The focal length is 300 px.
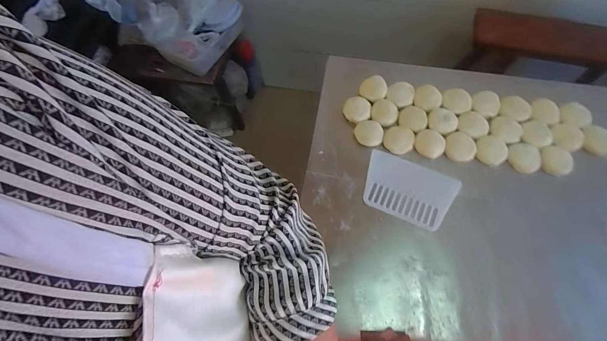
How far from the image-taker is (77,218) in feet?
0.506

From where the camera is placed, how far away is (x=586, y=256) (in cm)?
51.0

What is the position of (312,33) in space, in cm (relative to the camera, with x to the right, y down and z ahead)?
(4.0, -64.7, 142.0)

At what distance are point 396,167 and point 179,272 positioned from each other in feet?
1.510

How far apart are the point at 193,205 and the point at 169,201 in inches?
0.80

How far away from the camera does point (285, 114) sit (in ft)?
5.473

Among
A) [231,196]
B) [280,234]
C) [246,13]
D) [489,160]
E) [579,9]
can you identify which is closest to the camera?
[231,196]

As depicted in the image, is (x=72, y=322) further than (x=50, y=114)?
Yes

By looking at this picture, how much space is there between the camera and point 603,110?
0.604 metres

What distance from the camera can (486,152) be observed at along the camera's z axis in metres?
0.569

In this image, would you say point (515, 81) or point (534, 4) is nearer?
point (515, 81)

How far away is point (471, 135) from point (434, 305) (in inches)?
12.57

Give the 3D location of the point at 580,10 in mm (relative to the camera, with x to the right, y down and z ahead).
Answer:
(971, -560, 1059)

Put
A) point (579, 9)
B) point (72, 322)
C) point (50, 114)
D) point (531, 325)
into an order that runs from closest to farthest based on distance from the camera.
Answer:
1. point (50, 114)
2. point (72, 322)
3. point (531, 325)
4. point (579, 9)

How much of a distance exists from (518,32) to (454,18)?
1.218 feet

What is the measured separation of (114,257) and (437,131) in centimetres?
57.1

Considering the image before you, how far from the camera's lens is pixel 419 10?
3.925ft

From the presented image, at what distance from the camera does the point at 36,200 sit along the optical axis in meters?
0.141

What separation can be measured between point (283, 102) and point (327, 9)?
0.526 meters

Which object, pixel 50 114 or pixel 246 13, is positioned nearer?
pixel 50 114

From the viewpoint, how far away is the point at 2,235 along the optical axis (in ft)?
0.454

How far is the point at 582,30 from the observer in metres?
0.865

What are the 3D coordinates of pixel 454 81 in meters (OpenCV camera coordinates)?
(0.325, -0.191, 0.648)
